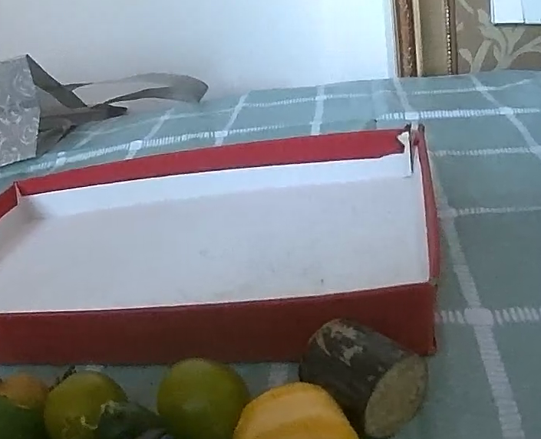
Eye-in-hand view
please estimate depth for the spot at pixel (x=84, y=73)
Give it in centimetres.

Estimated at 88 cm.

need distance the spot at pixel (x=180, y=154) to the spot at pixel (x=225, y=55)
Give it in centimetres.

48 cm or so.

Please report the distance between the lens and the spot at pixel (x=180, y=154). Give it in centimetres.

42 cm or so.

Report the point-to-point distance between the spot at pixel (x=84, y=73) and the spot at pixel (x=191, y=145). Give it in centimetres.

Best guess: 44 cm.

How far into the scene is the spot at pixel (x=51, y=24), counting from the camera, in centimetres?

I'd say 85 cm.

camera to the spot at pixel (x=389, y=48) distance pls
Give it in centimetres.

Somewhere near 81 cm.

